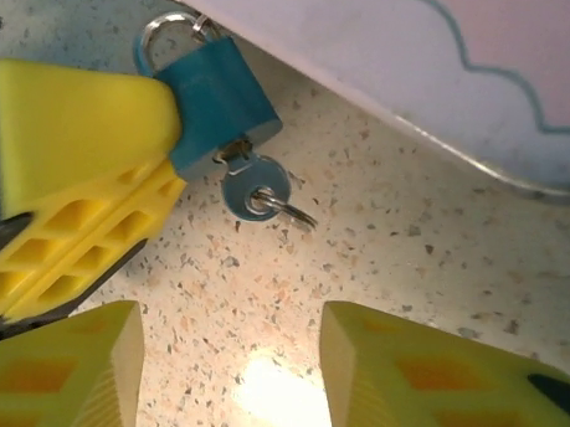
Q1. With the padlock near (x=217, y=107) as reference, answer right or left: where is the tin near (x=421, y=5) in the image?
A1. Right.

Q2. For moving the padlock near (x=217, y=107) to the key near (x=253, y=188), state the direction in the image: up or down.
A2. Down.

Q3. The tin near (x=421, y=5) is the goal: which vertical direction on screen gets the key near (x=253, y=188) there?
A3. Up.

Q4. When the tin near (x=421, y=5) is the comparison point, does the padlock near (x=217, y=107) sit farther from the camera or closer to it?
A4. Farther.

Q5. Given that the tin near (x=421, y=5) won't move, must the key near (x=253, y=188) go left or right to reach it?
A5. Right.

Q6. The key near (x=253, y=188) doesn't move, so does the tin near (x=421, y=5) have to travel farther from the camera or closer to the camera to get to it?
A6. Farther.

